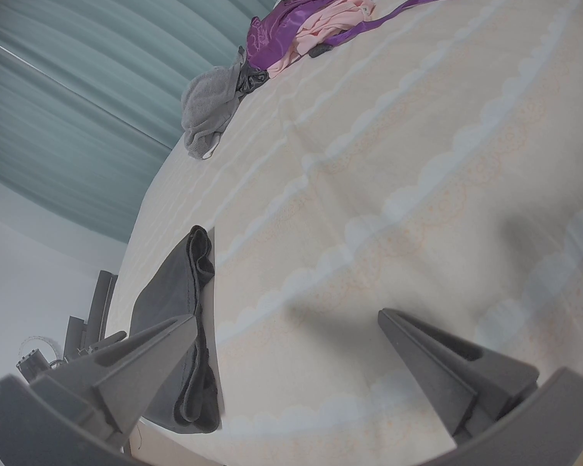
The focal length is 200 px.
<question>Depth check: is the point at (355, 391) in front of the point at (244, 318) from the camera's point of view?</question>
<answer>Yes.</answer>
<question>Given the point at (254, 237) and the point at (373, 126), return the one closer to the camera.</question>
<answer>The point at (373, 126).</answer>
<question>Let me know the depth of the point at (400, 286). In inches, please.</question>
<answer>3.4 inches.</answer>
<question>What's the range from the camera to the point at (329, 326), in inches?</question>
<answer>4.1 inches.</answer>
